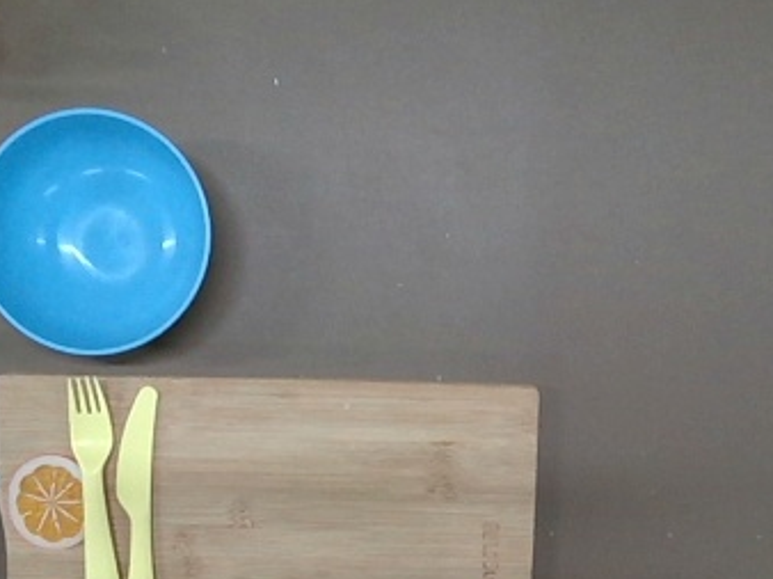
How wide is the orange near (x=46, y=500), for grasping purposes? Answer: 4.5 cm.
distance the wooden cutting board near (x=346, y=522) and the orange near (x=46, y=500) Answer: 18.4 cm.
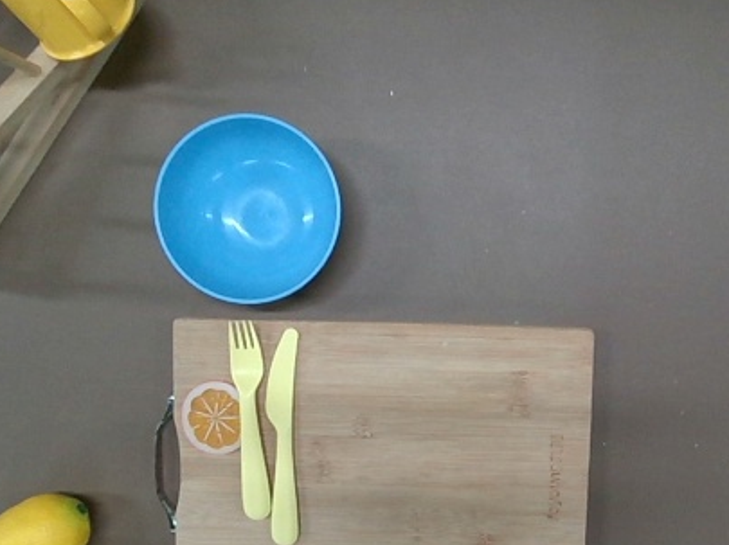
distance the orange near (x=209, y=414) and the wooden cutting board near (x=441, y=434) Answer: 18.4 cm.
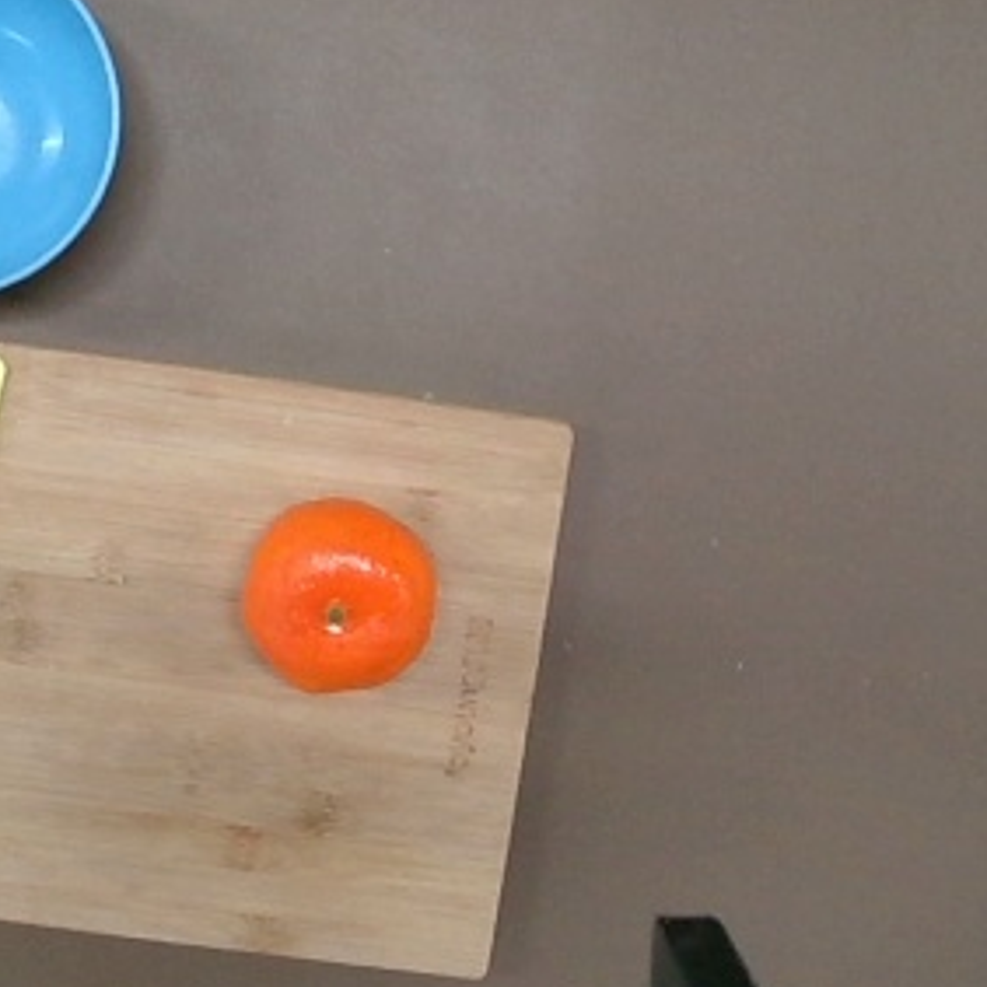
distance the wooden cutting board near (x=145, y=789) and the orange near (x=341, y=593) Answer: 13.6 cm.
